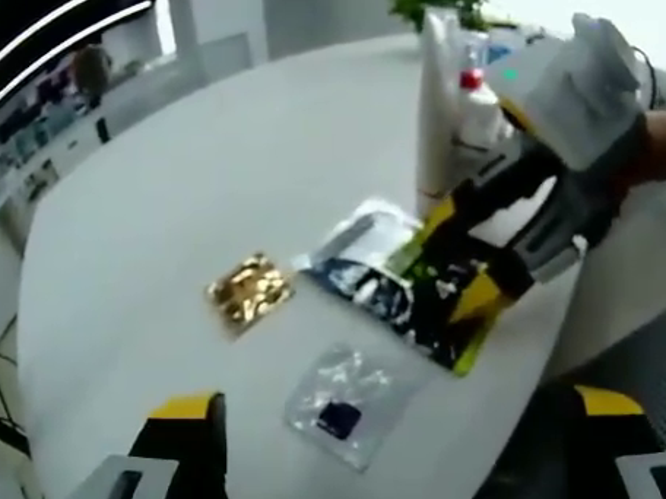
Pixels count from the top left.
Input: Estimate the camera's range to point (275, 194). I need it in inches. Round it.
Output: 14
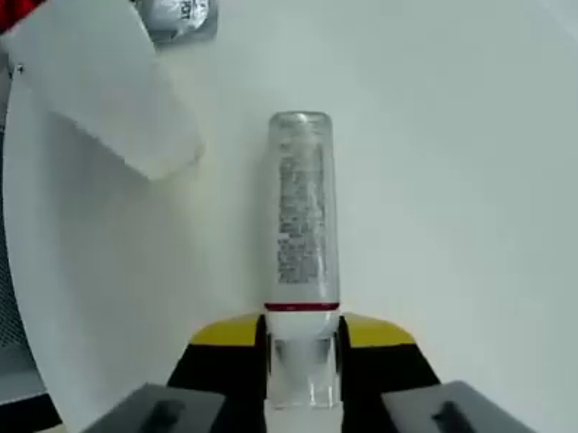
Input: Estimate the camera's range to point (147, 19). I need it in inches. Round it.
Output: 7
